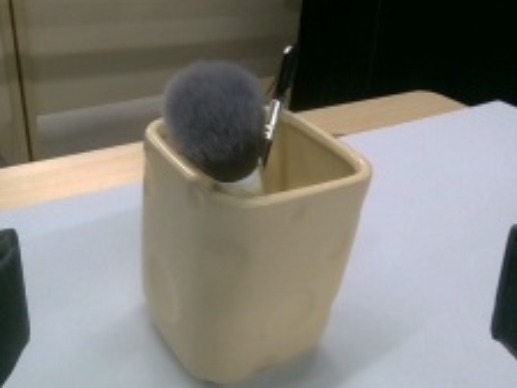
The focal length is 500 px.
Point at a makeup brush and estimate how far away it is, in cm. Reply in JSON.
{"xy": [215, 95], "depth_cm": 14.9}
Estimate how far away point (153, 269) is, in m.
0.243
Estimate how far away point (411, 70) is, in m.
1.367
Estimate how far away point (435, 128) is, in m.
0.534
